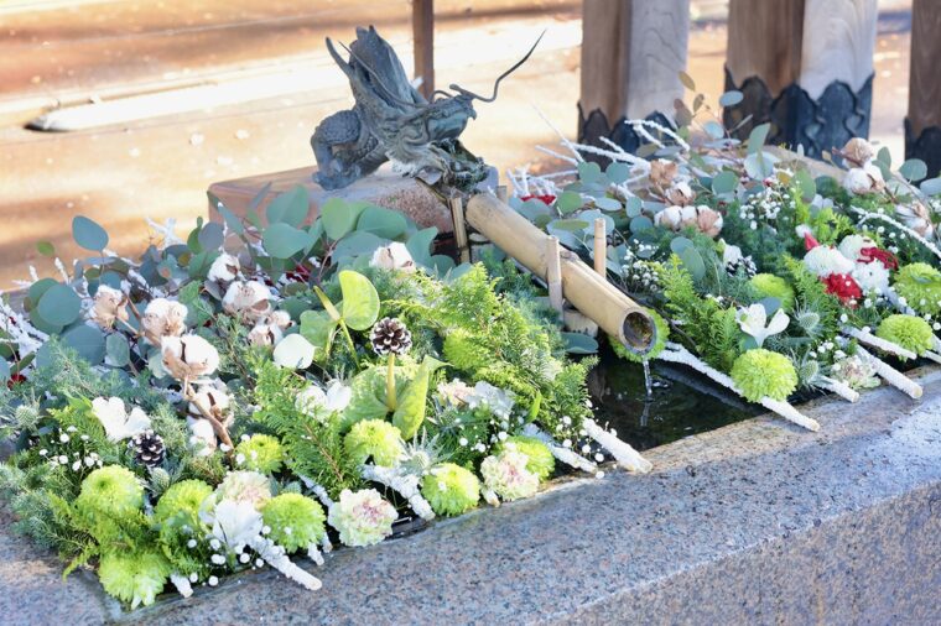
Straight-line distance, the bronze dragon statue at (x=395, y=123) to the stone pedestal at (x=360, y=189)? 16 centimetres.
Distance of the bamboo water spout at (x=572, y=272) from the lens? 212 centimetres.
Tell me how far into the scene the stone pedestal at (x=360, y=189) sits, measured from the camera. 240 centimetres.
Need depth of the dark metal pillar base at (x=802, y=114) from the camera. 324 centimetres.
Please tell me the depth of the white artificial twig at (x=729, y=384) as seen from the camera. 209 centimetres.
